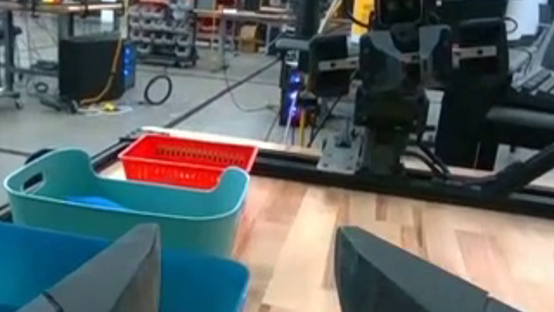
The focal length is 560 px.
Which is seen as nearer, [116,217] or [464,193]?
[116,217]

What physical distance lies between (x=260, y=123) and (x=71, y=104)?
1.278m

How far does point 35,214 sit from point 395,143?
0.479 m

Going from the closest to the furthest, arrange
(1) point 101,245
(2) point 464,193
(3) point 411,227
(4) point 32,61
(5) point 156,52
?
(1) point 101,245 → (3) point 411,227 → (2) point 464,193 → (4) point 32,61 → (5) point 156,52

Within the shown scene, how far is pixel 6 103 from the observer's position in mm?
3527

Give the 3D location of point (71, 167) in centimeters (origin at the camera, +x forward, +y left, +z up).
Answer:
(52.7, 20.1, -1.1)

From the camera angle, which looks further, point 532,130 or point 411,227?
point 532,130

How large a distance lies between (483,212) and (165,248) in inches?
18.10

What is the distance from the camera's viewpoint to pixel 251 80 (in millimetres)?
4195

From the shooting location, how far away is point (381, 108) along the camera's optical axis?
28.57 inches

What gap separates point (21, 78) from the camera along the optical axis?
3.874 m

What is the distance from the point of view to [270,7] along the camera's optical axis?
4.483m

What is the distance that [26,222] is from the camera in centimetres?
42.0

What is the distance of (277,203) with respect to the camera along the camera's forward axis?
0.670m

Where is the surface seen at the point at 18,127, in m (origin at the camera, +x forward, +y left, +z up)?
(3.108, 1.519, 0.168)

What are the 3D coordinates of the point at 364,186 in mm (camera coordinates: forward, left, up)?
(735, -107, -38)

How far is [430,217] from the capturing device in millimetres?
680

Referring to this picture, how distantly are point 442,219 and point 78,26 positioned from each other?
400.6 centimetres

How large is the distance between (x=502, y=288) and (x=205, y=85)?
11.898ft

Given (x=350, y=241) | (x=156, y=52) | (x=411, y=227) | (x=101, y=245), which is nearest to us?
(x=350, y=241)

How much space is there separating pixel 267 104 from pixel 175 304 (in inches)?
130.44

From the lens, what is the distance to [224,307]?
38.3 cm
